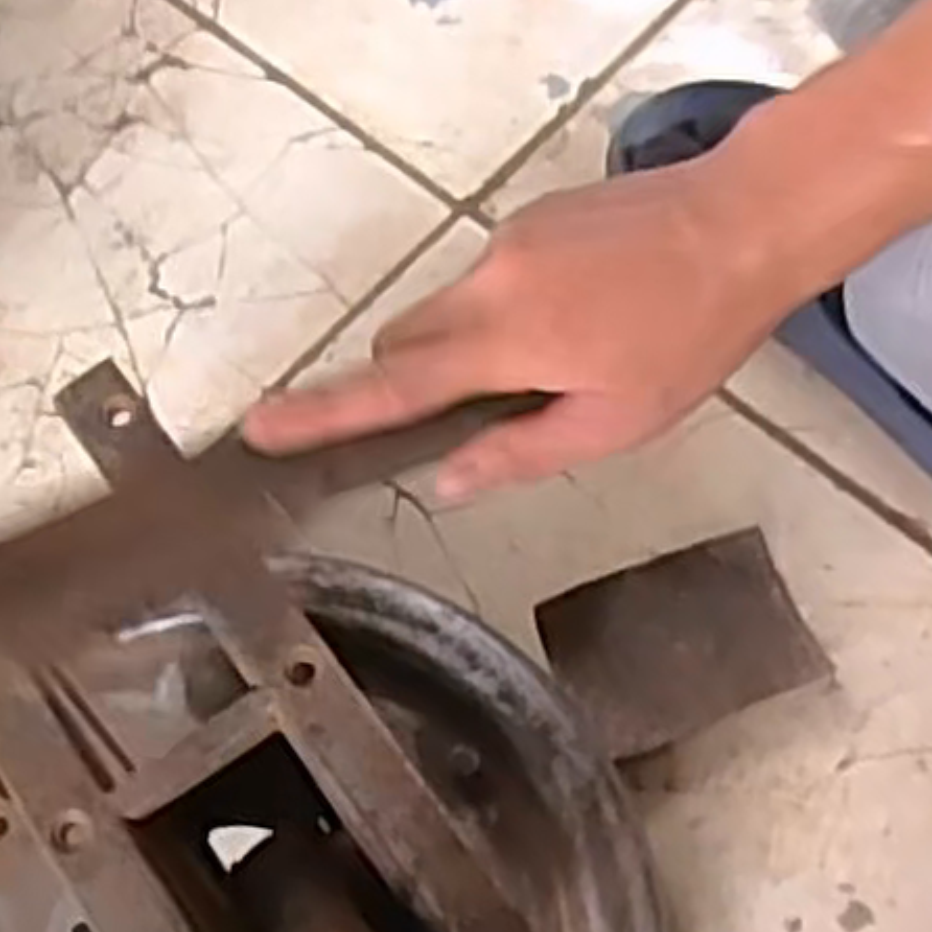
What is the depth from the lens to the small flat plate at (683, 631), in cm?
61.3
